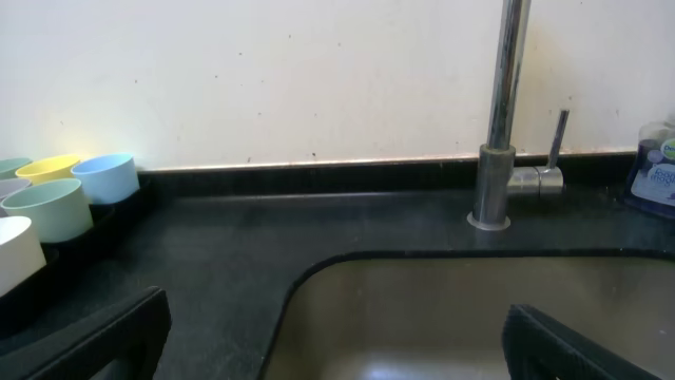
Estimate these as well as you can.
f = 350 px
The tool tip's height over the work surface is 6.7 inches.
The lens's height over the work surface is 9.6 inches.
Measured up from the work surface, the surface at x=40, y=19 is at 10.8 inches.
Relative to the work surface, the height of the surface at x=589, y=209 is 0.0 inches.
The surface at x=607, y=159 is 1.5 inches above the work surface.
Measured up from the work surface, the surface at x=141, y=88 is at 6.9 inches.
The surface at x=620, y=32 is 7.8 inches above the work surface.
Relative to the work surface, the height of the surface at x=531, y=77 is 6.0 inches.
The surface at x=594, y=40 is 7.5 inches above the work surface.
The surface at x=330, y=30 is 9.0 inches above the work surface.
